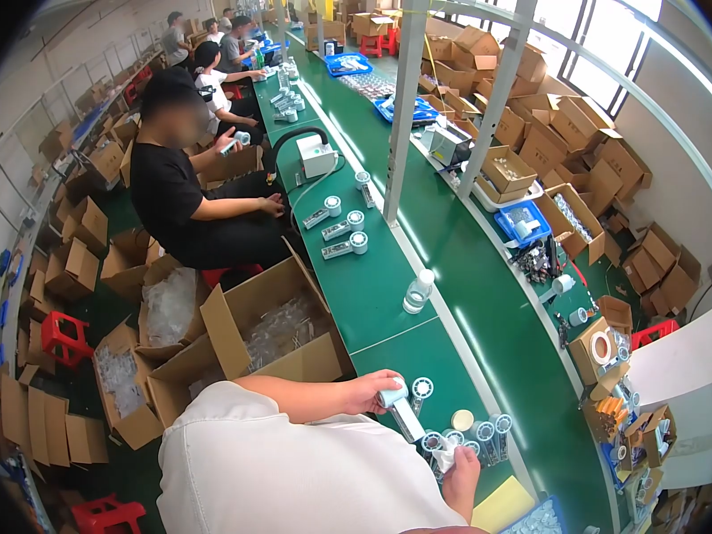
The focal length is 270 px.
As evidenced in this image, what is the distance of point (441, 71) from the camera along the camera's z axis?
3158 millimetres

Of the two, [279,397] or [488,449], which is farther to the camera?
[488,449]

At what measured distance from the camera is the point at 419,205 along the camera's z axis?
1577 millimetres

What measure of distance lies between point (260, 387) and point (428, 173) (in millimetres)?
1176

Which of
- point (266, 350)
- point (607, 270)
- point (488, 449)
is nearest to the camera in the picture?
point (488, 449)

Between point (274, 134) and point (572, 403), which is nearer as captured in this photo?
point (572, 403)

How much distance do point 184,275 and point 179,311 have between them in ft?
0.814

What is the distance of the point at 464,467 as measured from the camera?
0.423 metres

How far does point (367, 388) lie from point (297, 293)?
99.2cm

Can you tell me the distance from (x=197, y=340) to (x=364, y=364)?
2.957 feet

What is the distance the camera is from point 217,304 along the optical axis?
3.058 feet

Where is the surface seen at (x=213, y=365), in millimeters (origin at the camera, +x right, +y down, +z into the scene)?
(-843, 575, 1373)

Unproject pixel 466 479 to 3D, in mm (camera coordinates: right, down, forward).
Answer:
(223, 436, 398)

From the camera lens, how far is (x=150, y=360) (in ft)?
3.521

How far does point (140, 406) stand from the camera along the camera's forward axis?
95.6 centimetres

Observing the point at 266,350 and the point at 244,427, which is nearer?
the point at 244,427

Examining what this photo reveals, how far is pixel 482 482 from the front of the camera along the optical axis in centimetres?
56.9

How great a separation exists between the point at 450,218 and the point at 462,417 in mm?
919

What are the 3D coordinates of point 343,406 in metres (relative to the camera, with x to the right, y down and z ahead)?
(-0.026, 0.278, 0.495)

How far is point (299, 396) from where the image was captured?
17.72 inches

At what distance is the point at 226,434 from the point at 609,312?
228.3 centimetres

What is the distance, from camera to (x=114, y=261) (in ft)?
4.469

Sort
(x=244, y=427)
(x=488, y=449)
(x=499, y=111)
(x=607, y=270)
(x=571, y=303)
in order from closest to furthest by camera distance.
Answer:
(x=244, y=427) → (x=488, y=449) → (x=499, y=111) → (x=571, y=303) → (x=607, y=270)
